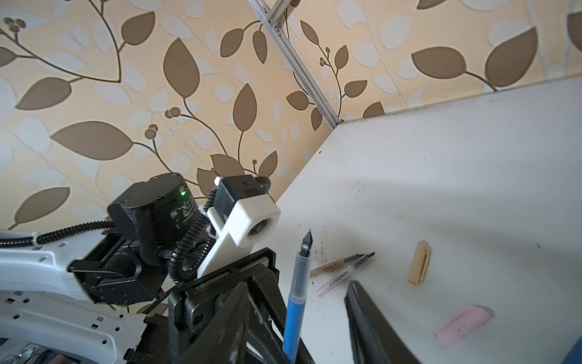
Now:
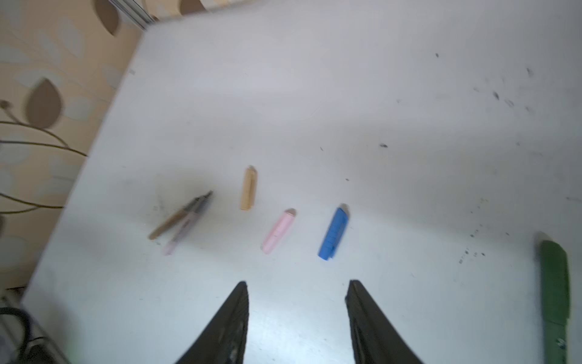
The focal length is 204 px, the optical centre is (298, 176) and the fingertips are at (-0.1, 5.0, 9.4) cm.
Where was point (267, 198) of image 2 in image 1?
[444, 280]
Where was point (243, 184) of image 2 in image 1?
[414, 257]
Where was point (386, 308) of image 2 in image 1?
out of view
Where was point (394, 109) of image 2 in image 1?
out of view
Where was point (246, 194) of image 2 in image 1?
[418, 268]
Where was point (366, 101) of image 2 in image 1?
out of view
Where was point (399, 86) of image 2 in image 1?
out of view
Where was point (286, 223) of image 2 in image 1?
[476, 320]
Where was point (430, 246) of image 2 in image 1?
out of view
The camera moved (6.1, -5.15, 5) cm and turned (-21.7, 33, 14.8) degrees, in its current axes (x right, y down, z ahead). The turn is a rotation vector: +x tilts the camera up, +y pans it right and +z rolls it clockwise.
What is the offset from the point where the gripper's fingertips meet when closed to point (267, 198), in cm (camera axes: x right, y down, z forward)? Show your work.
Match in image 1: (444, 280)
Lens distortion: small
Without the rotation = (444, 280) rotated by (21.7, -33, -14.8) degrees = (309, 167)
Disparity in x = 309 - 267 = 42 px
Pixels from centre = 309 - 298 = 11 px
Depth = (focal length × move right - pixels from centre × move ahead) / disparity = (204 × 6.1 - 11 × 5) / 42 = (1244.4 - 55) / 42 = 1189.4 / 42 = 28.3 cm
Right of the camera ≈ -4.2 cm
Down from the camera ≈ 2.8 cm
Offset = (right, down, depth) - fingertips = (-4.2, 2.8, 28.3) - (-0.1, 5.0, 9.4) = (-4.1, -2.2, 18.9) cm
Between the fingers? no
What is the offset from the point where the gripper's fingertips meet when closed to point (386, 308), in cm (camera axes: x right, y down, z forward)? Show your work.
Match in image 1: out of view, so can't triangulate
Depth by eye ≈ 20.7 cm
Right of the camera ≈ 9.0 cm
Down from the camera ≈ 12.5 cm
Offset = (right, down, depth) - fingertips = (9.0, 12.5, 20.7) - (-0.1, 5.0, 9.4) = (9.1, 7.5, 11.3) cm
Between the fingers? no
